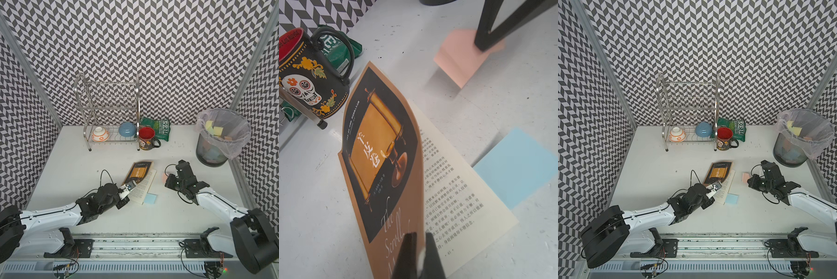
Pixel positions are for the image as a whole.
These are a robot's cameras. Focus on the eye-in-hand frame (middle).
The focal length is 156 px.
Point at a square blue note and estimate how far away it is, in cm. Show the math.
Location: (517, 166)
Edges: (489, 187), (538, 143)
Span in pixels = sqrt((538 - 489)^2 + (187 - 143)^2) = 66 px
Real span: about 6.8 cm
Depth = focal length * real span / span in pixels = 156 * 6.8 / 66 = 16.1 cm
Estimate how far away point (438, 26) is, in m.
0.322
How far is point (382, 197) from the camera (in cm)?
16.7
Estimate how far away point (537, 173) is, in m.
0.156
